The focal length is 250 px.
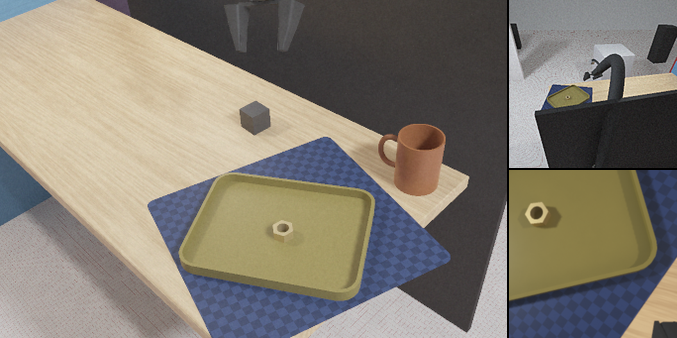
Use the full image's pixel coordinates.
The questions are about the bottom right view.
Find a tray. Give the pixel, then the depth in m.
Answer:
(574, 231), 0.373 m

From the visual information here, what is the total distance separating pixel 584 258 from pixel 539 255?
71 mm

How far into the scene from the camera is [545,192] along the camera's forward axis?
38.9 cm

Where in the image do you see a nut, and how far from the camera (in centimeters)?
(533, 210), 37.7 centimeters

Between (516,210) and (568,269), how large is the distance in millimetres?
131

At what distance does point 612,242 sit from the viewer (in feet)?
1.195

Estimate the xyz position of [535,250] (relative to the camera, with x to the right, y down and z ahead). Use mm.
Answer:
(-89, -6, 375)

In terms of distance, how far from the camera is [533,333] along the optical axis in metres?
0.356

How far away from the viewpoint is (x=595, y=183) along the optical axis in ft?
1.253

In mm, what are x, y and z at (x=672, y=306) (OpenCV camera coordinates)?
(105, 71, 345)

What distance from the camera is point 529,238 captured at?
379 mm

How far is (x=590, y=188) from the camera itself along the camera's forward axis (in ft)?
1.252

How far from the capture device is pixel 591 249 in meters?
0.366

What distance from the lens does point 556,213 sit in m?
0.381
